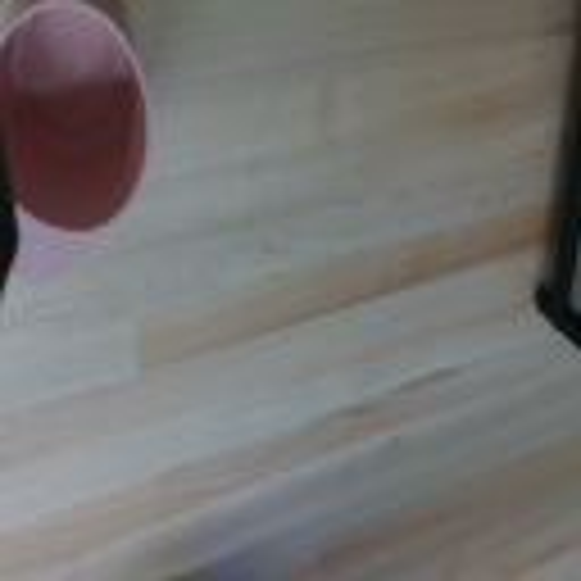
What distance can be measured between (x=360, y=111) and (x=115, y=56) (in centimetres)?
18.0

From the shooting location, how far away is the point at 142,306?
0.420m

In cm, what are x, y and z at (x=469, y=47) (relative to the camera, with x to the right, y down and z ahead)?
(14.1, -14.3, 44.7)

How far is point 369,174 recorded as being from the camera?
45.1 centimetres

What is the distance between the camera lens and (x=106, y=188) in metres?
0.321

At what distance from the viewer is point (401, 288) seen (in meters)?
0.495

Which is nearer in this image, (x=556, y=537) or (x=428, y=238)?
(x=428, y=238)

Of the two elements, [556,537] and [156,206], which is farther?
[556,537]

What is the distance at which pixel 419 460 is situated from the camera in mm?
565

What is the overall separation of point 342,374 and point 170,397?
152 mm

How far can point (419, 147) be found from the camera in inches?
18.07

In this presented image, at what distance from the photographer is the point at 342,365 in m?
0.498

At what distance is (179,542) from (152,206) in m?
0.228

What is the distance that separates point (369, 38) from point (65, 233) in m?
0.246

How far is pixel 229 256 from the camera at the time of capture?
0.432 meters

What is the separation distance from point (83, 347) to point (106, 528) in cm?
12.6

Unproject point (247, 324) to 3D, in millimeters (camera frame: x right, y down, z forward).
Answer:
(-36, 22, 453)

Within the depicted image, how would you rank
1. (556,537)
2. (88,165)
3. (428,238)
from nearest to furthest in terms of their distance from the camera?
(88,165) → (428,238) → (556,537)

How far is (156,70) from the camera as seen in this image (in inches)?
14.84

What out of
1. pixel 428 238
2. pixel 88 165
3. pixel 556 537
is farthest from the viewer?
pixel 556 537

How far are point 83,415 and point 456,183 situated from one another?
1.094 feet

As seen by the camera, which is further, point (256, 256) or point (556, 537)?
point (556, 537)

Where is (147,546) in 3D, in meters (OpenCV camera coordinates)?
(-0.123, 0.165, 0.482)
